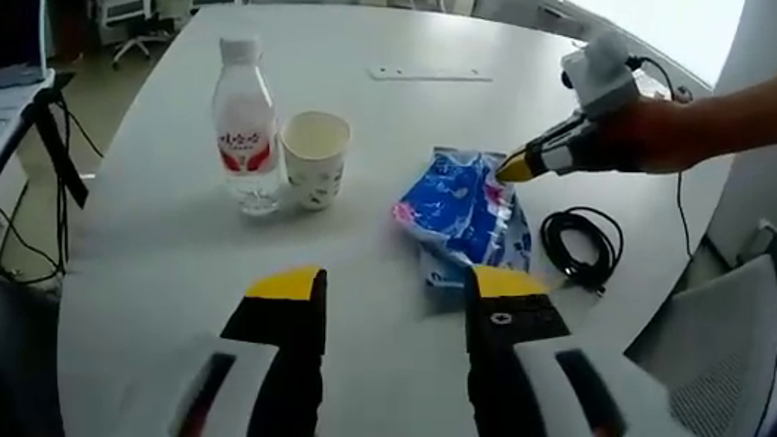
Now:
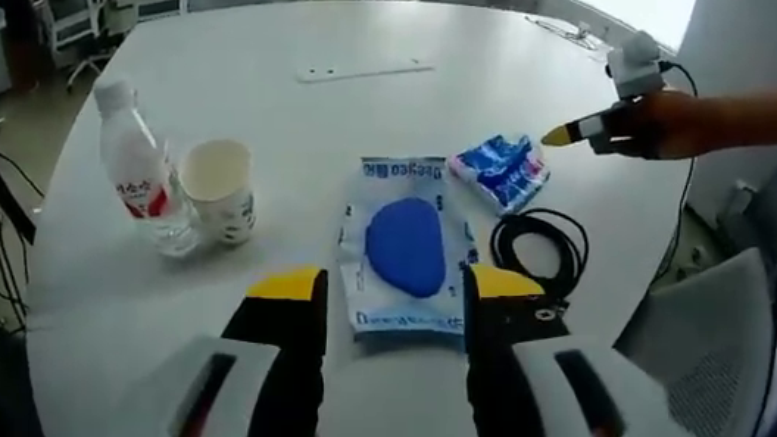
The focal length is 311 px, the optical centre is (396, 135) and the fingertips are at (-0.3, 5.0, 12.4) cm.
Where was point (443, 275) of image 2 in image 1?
[502, 252]
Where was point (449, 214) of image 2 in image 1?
[507, 202]
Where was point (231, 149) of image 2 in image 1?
[332, 119]
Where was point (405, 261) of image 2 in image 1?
[470, 236]
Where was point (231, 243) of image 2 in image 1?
[313, 208]
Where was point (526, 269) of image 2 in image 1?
[571, 257]
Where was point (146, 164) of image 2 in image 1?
[260, 118]
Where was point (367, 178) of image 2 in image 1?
[437, 165]
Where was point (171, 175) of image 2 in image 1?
[277, 134]
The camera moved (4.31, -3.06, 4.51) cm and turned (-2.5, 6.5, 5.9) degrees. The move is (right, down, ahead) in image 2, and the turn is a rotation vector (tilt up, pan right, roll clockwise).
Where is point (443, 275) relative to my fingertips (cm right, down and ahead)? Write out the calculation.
Match in image 1: (502, 252)
Lens distortion: small
With the camera's turn undone = (502, 252) rotated by (2.5, -6.5, -5.9) degrees = (473, 224)
Parallax in y = 224 - 275 = -51 px
Pixels from centre = 224 - 135 = 89 px
Depth = (focal length * move down - pixels from centre * move ahead) / parallax = (311 * (-3.06) - 89 * 4.51) / (-51) = (-951.66 - 401.39) / (-51) = -1353.05 / (-51) = 26.5 cm
Right of the camera ~ 4.4 cm
Down from the camera ~ 13.0 cm
Offset = (right, down, depth) - fingertips = (4.4, 13.0, 26.5) - (-0.3, 5.0, 12.4) = (4.7, 8.0, 14.1) cm
Would the fingertips close on that exact spot? no
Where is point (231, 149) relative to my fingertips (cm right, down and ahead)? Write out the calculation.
Match in image 1: (332, 119)
Lens distortion: too large to triangulate
Depth by eye ~ 24.5 cm
Right of the camera ~ -14.4 cm
Down from the camera ~ 1.2 cm
Offset = (right, down, depth) - fingertips = (-14.4, 1.2, 24.5) - (-0.3, 5.0, 12.4) = (-14.1, -3.8, 12.1) cm
Would the fingertips close on that exact spot? no
